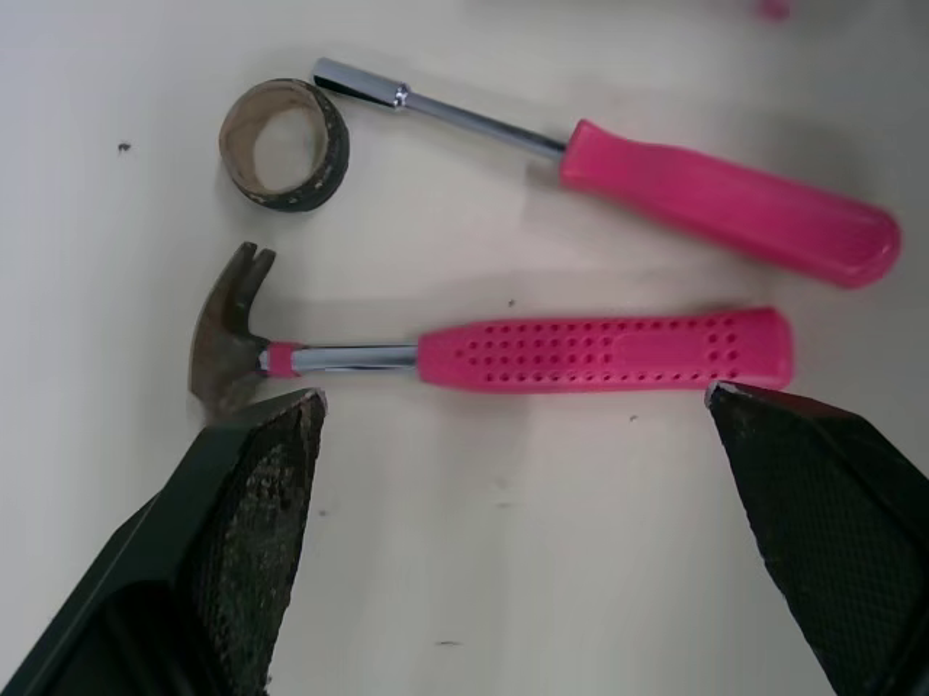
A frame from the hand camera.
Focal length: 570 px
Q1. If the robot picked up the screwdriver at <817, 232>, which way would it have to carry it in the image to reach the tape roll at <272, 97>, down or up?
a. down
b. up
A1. b.

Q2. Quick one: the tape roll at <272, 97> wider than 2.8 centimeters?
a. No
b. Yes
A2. b.

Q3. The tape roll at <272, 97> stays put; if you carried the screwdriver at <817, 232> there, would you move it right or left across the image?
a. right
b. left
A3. b.

